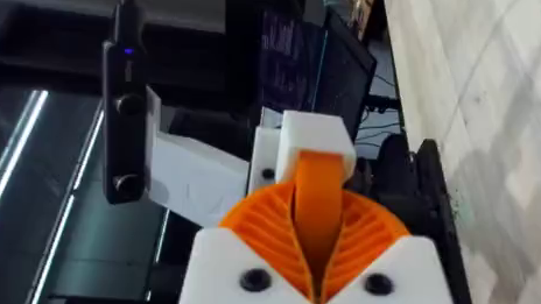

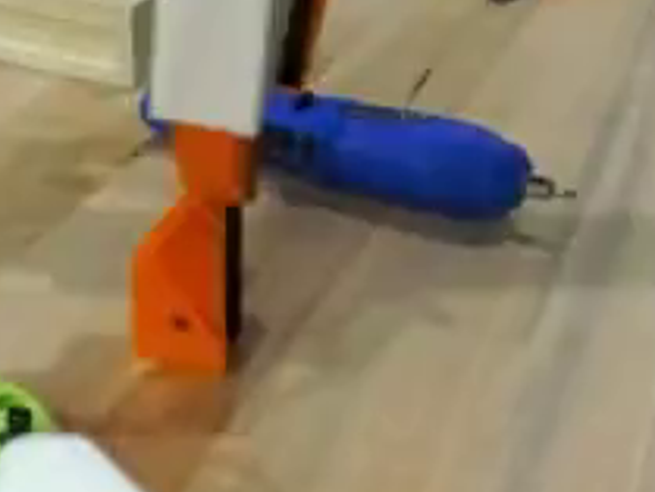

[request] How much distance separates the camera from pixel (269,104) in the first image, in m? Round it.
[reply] 1.3
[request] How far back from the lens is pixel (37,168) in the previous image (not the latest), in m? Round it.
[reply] 3.1
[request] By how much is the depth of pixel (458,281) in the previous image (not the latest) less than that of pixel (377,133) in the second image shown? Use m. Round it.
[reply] 0.2
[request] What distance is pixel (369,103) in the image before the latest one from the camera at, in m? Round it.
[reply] 1.1
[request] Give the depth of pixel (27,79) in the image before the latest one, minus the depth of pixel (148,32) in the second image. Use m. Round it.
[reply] 2.5
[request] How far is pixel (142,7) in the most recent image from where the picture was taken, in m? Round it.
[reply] 0.7
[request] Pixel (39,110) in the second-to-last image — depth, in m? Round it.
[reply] 3.2
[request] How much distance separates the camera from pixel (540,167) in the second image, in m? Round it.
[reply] 0.6
